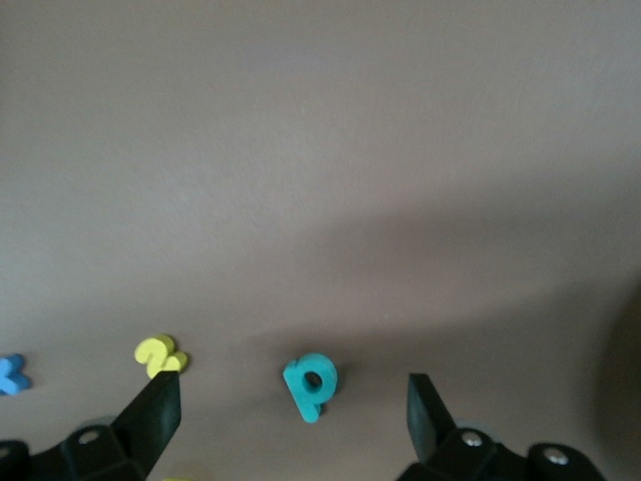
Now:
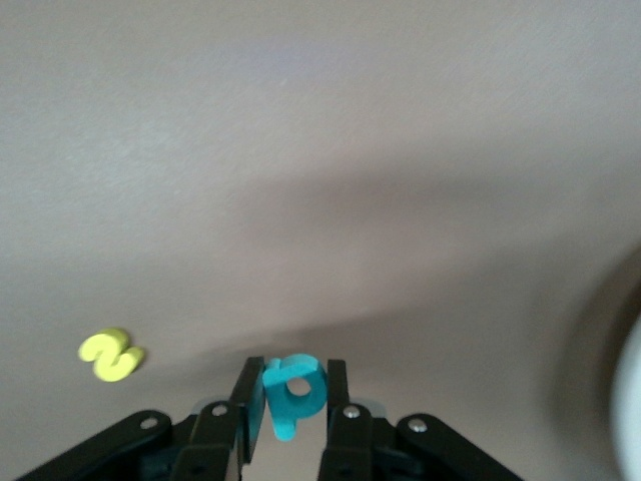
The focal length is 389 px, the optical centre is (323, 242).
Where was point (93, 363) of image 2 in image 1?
[146, 365]
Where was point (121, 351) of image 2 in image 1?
[169, 354]
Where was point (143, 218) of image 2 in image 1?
[186, 239]
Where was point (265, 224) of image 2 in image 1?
[287, 239]
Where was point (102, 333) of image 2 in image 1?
[154, 338]
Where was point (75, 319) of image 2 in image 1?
[133, 326]
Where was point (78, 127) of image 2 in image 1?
[136, 167]
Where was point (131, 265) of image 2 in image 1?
[177, 278]
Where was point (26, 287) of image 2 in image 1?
[96, 299]
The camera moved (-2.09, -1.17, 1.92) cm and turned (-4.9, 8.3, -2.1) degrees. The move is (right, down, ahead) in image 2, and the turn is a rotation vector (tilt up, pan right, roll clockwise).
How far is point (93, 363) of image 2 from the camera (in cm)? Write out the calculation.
Same point in image 1: (146, 365)
Lens distortion: small
With the camera's turn undone = (146, 365) rotated by (4.9, -8.3, 2.1) degrees = (74, 330)
Disparity in y = 330 - 363 = -33 px
Pixels from centre = 330 - 242 = 88 px
Depth = (focal length * move down - pixels from centre * move ahead) / disparity = (389 * (-1.17) - 88 * 1.92) / (-33) = (-455.13 - 168.96) / (-33) = -624.09 / (-33) = 18.9 cm
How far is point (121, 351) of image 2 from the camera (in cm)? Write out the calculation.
Same point in image 1: (169, 354)
Lens distortion: small
With the camera's turn undone = (169, 354) rotated by (4.9, -8.3, 2.1) degrees = (100, 318)
Disparity in y = 318 - 351 = -33 px
Pixels from centre = 318 - 242 = 76 px
Depth = (focal length * move down - pixels from centre * move ahead) / disparity = (389 * (-1.17) - 76 * 1.92) / (-33) = (-455.13 - 145.92) / (-33) = -601.05 / (-33) = 18.2 cm
